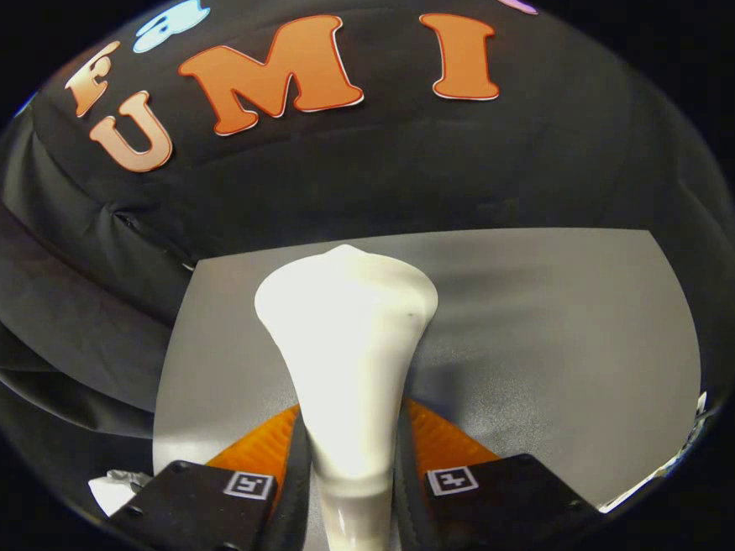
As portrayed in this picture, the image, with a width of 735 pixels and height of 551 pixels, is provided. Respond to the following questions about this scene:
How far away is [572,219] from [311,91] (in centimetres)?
99.6

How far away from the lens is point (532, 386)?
16.1 centimetres

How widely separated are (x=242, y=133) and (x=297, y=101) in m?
0.18

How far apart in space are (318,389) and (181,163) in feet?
2.91

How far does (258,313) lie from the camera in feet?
0.73

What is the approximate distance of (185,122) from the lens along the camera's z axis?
511mm

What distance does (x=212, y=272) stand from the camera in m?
0.27

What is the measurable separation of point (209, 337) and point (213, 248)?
3.249 feet

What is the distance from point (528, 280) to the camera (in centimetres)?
21.7

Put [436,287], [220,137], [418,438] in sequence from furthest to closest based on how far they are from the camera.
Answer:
[220,137] → [436,287] → [418,438]

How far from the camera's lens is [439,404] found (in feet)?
0.56

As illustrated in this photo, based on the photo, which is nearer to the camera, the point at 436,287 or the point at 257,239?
the point at 436,287

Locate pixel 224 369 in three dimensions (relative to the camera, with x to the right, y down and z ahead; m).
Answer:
(-0.124, 0.092, 0.203)

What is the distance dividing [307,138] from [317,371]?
0.69 metres

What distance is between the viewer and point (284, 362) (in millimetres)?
203

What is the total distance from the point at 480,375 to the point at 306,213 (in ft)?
2.68

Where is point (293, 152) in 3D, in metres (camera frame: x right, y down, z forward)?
(-0.196, -0.393, 0.669)

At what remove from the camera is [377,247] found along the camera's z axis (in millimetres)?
259

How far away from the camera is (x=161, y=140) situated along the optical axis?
54.5cm

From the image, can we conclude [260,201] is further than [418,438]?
Yes

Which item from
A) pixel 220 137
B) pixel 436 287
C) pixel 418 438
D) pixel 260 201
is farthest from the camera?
pixel 260 201

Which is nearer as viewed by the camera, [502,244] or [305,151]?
[502,244]

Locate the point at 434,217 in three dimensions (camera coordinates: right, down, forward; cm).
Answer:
(22.7, -22.4, 89.4)
